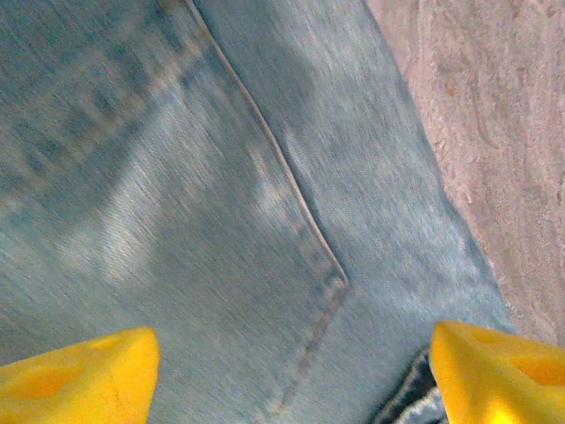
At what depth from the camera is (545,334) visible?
26.7 centimetres

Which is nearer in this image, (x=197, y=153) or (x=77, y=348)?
(x=77, y=348)

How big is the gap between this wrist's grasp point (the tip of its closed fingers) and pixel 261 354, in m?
0.09

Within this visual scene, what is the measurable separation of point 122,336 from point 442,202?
0.19 metres

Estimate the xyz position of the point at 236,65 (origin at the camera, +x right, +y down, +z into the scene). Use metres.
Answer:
(-0.022, -0.064, 0.151)

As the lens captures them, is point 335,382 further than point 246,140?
Yes

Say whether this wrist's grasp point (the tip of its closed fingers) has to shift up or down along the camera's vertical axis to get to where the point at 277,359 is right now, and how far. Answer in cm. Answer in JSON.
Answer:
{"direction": "down", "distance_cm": 4.1}

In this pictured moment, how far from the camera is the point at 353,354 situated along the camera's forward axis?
196 millimetres

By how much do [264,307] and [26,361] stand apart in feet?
0.36

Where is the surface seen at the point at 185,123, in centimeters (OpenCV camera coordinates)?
(-4.3, -3.8, 14.6)

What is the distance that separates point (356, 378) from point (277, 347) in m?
0.06

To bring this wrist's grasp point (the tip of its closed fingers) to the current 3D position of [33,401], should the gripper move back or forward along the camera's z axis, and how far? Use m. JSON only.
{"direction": "back", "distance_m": 0.034}

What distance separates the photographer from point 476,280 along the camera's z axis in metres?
0.23

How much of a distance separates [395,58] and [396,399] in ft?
0.66

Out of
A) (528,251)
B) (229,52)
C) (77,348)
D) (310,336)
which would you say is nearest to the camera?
(77,348)

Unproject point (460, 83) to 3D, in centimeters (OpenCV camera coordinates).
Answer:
(10.2, -7.6, 20.1)

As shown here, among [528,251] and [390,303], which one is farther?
[528,251]

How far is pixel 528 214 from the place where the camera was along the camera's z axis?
24.0 centimetres

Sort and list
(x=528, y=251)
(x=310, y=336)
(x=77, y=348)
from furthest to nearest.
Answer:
(x=528, y=251) > (x=310, y=336) > (x=77, y=348)

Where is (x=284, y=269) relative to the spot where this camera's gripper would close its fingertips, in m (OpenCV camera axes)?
(-0.002, -0.007, 0.080)

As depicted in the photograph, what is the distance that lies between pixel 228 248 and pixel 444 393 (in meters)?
0.10

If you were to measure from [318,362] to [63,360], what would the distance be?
0.14 metres

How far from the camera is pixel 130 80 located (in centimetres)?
13.6

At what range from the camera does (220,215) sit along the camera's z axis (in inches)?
6.17

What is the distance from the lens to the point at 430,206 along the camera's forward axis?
0.20 metres

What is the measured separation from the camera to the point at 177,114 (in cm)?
14.4

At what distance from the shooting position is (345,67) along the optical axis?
171 millimetres
